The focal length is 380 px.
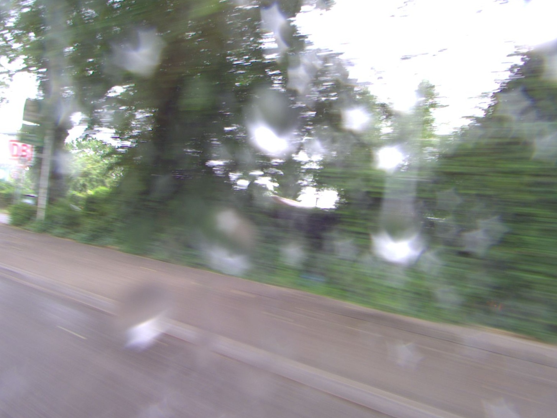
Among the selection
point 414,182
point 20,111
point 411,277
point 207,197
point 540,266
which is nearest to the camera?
point 540,266

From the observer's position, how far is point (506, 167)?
7049mm

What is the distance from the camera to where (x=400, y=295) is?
7498mm

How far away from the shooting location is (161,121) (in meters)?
11.3

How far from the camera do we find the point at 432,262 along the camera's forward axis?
754 cm

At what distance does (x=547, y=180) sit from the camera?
6.34 meters

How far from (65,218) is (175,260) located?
19.9ft

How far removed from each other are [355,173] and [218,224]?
4097mm

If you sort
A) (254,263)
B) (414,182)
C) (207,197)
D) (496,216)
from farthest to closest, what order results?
(207,197), (254,263), (414,182), (496,216)

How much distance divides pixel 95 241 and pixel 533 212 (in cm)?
1263

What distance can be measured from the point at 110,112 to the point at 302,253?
5427 mm

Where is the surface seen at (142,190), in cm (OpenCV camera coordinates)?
(-433, -56, 1200)

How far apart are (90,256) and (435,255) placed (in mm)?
8686

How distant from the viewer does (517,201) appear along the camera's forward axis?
21.9 feet

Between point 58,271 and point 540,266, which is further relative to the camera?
point 58,271

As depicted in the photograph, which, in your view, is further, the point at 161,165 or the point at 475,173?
the point at 161,165

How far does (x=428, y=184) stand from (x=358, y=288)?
8.25 ft

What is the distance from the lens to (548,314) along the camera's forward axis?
649 centimetres

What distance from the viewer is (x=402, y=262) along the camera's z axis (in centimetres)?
752

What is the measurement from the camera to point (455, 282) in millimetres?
7104

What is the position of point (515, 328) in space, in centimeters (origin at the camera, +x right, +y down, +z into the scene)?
(423, 206, 675)

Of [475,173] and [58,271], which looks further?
[58,271]

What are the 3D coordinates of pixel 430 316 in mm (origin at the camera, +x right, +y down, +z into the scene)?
(2907, 1987, 7209)
